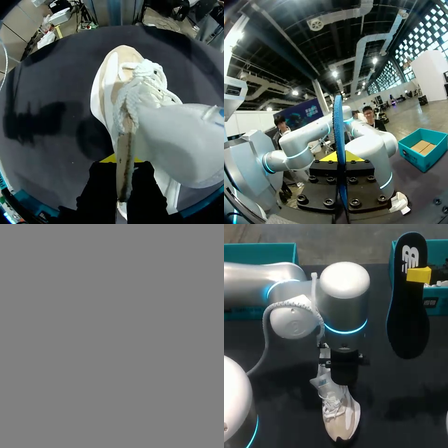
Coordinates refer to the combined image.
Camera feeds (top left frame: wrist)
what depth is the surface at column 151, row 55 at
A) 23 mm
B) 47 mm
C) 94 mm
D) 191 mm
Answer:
D) 191 mm
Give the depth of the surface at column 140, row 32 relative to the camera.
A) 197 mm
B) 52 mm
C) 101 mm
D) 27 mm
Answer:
A) 197 mm
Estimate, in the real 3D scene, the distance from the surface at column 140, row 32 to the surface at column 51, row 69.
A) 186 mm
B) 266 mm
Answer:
B) 266 mm
